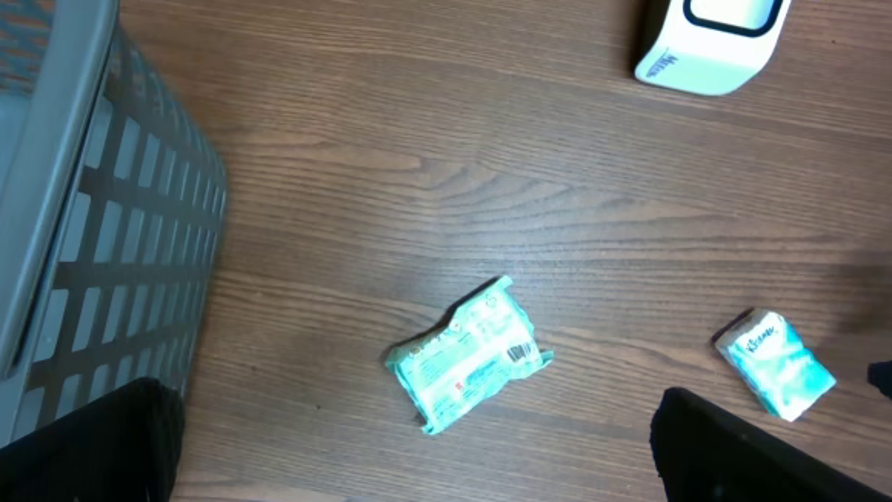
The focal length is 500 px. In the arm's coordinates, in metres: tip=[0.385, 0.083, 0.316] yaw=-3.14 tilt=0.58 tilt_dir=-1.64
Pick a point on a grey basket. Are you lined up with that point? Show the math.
Grey basket: pixel (74, 171)
Spot straight below the gripper: (393, 319)
Gap right in the image ≈ -0.100 m
Gap up in the image ≈ 0.056 m
Image right, in the arm's axes = (cos(yaw), sin(yaw)) = (cos(-3.14), sin(-3.14)) = (-1.000, -0.002)
Image up, in the arm's axes = (-sin(yaw), cos(yaw)) = (0.002, -1.000)
Move = gap right × image right + gap up × image up = -0.100 × (-1.000, -0.002) + 0.056 × (0.002, -1.000) = (0.100, -0.056) m
Target = tip + move = (0.385, 0.083) + (0.100, -0.056) = (0.485, 0.027) m
Distance to move = √(0.100² + (-0.056)²) = 0.115 m
Lined up (within 0.02 m)? 0.115 ≥ 0.02, so no
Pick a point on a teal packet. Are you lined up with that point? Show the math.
Teal packet: pixel (452, 367)
Spot straight below the gripper: (393, 319)
Gap right in the image ≈ 0.046 m
Gap up in the image ≈ -0.034 m
Image right, in the arm's axes = (cos(yaw), sin(yaw)) = (cos(-3.14), sin(-3.14)) = (-1.000, -0.002)
Image up, in the arm's axes = (-sin(yaw), cos(yaw)) = (0.002, -1.000)
Move = gap right × image right + gap up × image up = 0.046 × (-1.000, -0.002) + (-0.034) × (0.002, -1.000) = (-0.046, 0.034) m
Target = tip + move = (0.385, 0.083) + (-0.046, 0.034) = (0.339, 0.117) m
Distance to move = √((-0.046)² + 0.034²) = 0.057 m
Lined up (within 0.02 m)? 0.057 ≥ 0.02, so no
